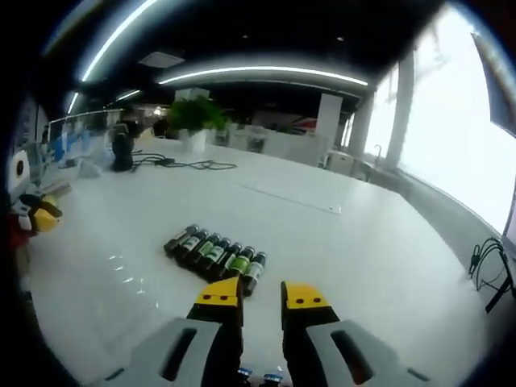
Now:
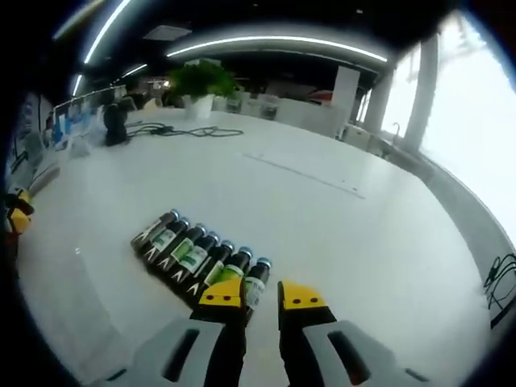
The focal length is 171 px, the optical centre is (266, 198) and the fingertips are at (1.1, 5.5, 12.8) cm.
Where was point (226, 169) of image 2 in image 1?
[227, 197]
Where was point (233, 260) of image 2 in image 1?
[242, 253]
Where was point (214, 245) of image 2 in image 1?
[228, 246]
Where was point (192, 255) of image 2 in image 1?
[214, 251]
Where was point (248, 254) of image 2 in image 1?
[252, 251]
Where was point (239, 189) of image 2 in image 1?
[239, 212]
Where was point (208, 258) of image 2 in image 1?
[225, 252]
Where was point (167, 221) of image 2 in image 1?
[191, 231]
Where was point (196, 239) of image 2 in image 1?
[214, 242]
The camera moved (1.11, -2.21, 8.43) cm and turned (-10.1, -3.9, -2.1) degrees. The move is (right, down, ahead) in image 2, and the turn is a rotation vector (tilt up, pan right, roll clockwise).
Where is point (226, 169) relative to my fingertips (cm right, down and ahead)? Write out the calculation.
Match in image 1: (227, 197)
Lens distortion: small
Without the rotation = (227, 197) rotated by (10.1, 3.9, 2.1) degrees = (239, 165)
Shift in x = 239 - 226 = 13 px
Pixels from centre = 239 - 266 = -27 px
Depth = (focal length * move right - pixels from centre * move ahead) / shift = (171 * 1.11 - (-27) * 8.43) / 13 = (189.81 - (-227.61)) / 13 = 417.42 / 13 = 32.1 cm
Right of the camera ≈ -7.8 cm
Down from the camera ≈ -5.6 cm
Offset = (right, down, depth) - fingertips = (-7.8, -5.6, 32.1) - (1.1, 5.5, 12.8) = (-8.9, -11.1, 19.3) cm
If I closed now, would that point be between the fingertips? no
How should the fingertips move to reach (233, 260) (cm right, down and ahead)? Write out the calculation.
Match in image 1: (242, 253)
Lens distortion: small
Without the rotation = (242, 253) rotated by (10.1, 3.9, 2.1) degrees = (253, 220)
Shift in y = 220 - 260 = -40 px
Pixels from centre = 220 - 198 = 22 px
Depth = (focal length * move down - pixels from centre * move ahead) / shift = (171 * (-2.21) - 22 * 8.43) / (-40) = (-377.91 - 185.46) / (-40) = -563.37 / (-40) = 14.1 cm
Right of the camera ≈ -2.9 cm
Down from the camera ≈ 5.4 cm
Offset = (right, down, depth) - fingertips = (-2.9, 5.4, 14.1) - (1.1, 5.5, 12.8) = (-4.0, -0.1, 1.3) cm
If I closed now, would that point be between the fingertips? maybe
